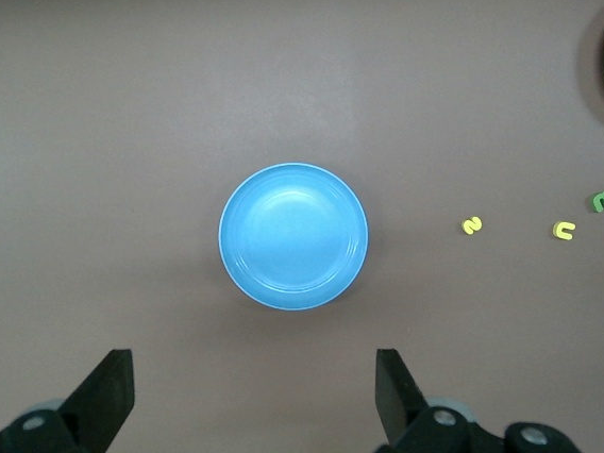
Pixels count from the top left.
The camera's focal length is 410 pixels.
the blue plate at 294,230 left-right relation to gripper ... Right.
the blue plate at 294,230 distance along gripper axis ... 40.0 centimetres.
